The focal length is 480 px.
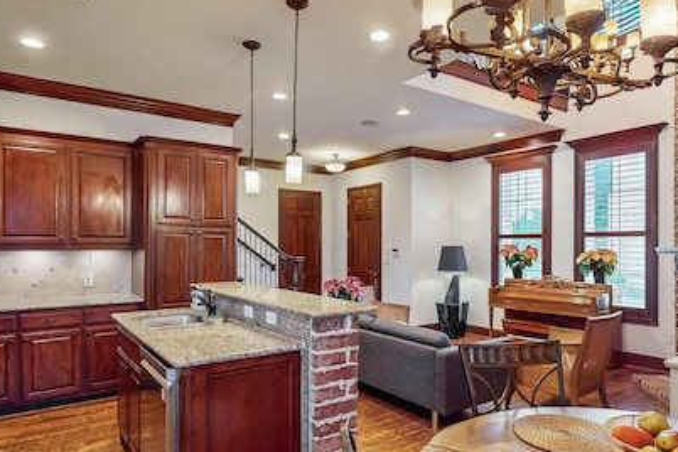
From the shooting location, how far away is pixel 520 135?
637 cm

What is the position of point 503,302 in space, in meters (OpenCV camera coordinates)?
(2.14, 1.00, 5.95)

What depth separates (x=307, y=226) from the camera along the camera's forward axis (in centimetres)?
892

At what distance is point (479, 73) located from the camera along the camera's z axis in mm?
4872

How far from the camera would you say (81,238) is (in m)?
4.57

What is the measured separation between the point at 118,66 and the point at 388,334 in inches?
124

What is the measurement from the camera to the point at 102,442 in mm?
3481

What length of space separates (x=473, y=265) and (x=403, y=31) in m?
4.60

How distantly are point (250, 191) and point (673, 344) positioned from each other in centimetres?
463

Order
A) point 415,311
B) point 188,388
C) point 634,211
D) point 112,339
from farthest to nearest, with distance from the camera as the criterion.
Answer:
point 415,311 → point 634,211 → point 112,339 → point 188,388

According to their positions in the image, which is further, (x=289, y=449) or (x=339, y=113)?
(x=339, y=113)

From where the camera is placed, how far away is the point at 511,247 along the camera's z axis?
6266mm

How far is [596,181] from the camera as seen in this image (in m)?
5.63

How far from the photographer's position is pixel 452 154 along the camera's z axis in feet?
24.6

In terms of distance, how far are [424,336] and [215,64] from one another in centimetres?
277

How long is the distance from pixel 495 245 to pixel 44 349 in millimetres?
5530

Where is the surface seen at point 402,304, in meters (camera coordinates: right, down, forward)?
(1.00, 1.22, 7.24)

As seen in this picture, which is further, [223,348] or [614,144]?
[614,144]

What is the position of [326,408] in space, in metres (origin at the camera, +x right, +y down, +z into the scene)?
(-0.06, 0.93, 2.38)

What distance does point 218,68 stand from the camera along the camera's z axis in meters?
4.12

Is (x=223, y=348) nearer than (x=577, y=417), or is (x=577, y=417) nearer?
(x=577, y=417)

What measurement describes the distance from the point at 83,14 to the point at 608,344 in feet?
14.8

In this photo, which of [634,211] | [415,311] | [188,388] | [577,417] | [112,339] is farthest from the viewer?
[415,311]
